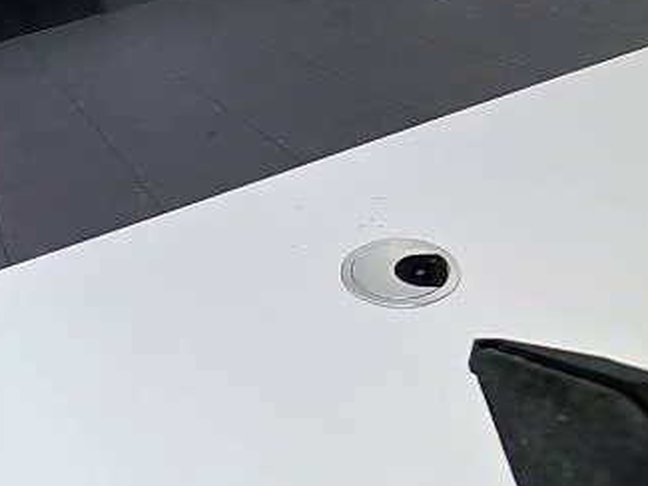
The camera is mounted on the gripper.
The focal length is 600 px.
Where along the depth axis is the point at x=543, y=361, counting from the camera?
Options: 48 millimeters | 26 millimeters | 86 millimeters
86 millimeters
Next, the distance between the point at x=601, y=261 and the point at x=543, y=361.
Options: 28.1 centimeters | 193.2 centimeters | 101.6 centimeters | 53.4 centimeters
28.1 centimeters
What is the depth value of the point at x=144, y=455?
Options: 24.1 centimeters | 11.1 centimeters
24.1 centimeters
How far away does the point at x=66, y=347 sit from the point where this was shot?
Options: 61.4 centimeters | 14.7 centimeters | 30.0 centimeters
30.0 centimeters
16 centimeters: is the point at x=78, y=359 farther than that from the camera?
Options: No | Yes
Yes
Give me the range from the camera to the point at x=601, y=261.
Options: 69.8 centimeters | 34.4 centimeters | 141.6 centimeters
34.4 centimeters
